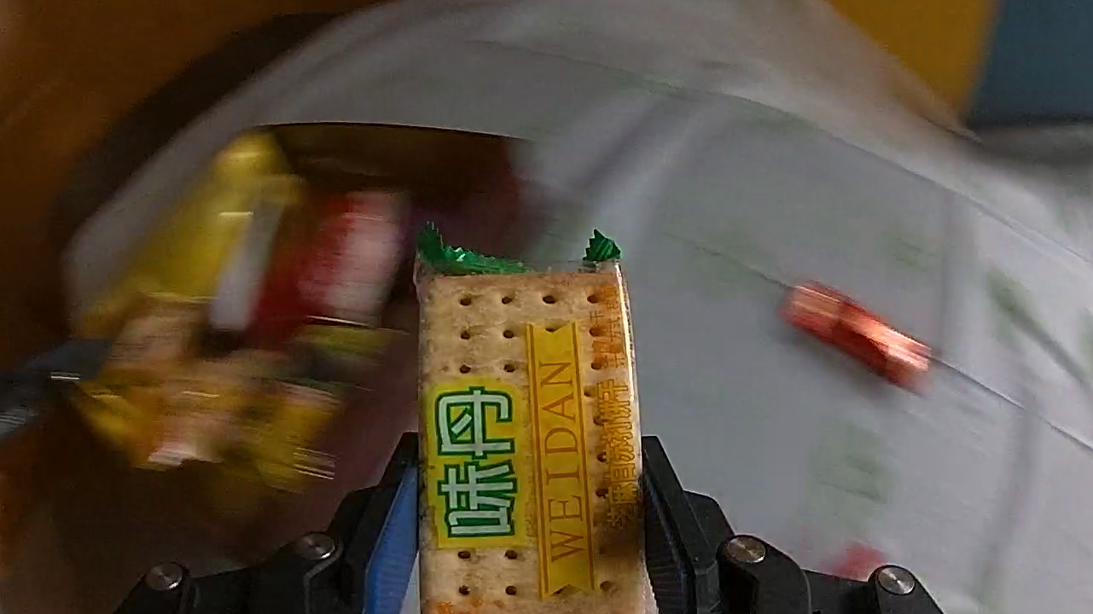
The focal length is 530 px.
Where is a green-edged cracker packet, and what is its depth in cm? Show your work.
Position in the image: (529, 455)
Endpoints: (421, 465), (639, 447)
Size in the image = √((639 - 421)² + (465 - 447)²) = 219 px
Real size ≈ 4.5 cm
Distance = focal length · real size / size in the image = 530 · 4.5 / 219 = 10.9 cm
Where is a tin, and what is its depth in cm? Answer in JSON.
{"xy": [209, 259], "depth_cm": 37.4}
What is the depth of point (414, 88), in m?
0.472
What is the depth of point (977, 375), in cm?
22.6
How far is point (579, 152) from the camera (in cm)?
37.1
